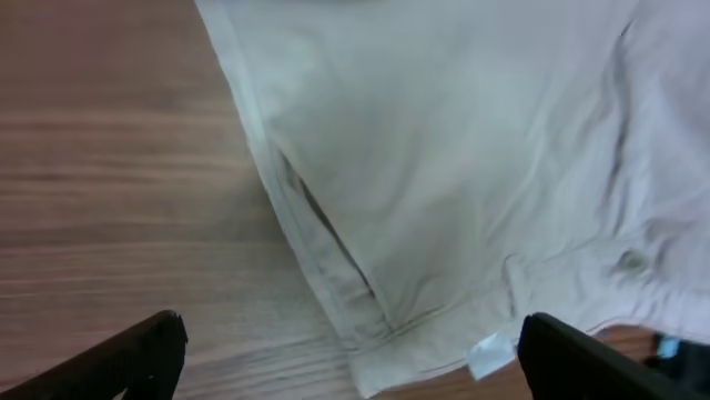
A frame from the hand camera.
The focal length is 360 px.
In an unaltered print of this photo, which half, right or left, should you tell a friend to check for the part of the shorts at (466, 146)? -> right
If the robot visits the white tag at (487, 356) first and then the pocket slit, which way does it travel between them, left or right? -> left
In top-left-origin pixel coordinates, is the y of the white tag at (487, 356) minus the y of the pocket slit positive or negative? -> positive
